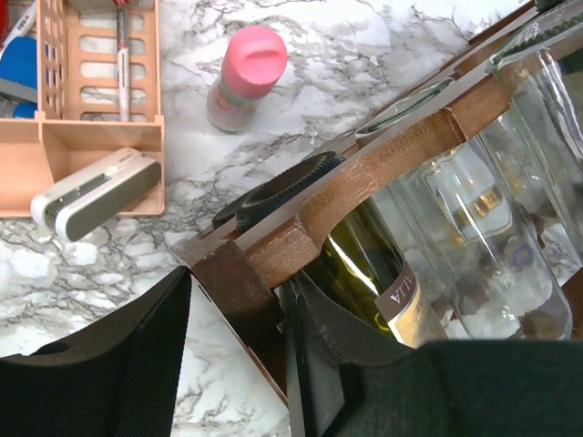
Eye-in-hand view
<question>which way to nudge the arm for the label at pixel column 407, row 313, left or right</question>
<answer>right</answer>
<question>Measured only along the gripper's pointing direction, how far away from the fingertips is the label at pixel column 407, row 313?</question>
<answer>1.3cm</answer>
